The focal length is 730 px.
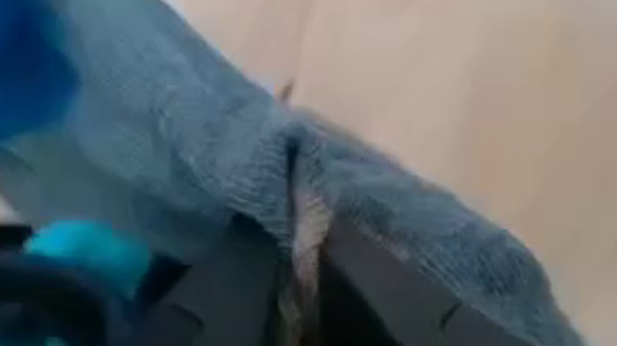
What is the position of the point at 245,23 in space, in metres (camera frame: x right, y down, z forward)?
(-0.018, -0.042, 0.204)

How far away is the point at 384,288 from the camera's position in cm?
8.1

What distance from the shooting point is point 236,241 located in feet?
0.306

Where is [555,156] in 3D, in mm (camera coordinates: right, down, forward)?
(58, -4, 182)

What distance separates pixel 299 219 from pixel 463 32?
0.112 meters

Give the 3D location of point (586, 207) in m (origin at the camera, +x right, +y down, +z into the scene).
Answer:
(0.063, 0.008, 0.177)

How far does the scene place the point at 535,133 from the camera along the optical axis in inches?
7.28

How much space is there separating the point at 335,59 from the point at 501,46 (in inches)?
1.70

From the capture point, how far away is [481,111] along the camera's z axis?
0.618ft

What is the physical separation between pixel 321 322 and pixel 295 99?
0.106m

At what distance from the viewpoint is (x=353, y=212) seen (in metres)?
0.111

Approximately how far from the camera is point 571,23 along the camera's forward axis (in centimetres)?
19.7

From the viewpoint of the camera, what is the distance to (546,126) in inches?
7.31

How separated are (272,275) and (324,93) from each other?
0.115 meters

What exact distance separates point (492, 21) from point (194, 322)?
152 millimetres

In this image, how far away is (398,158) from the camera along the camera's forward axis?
18.5 centimetres

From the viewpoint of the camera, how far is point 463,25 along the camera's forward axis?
199 millimetres
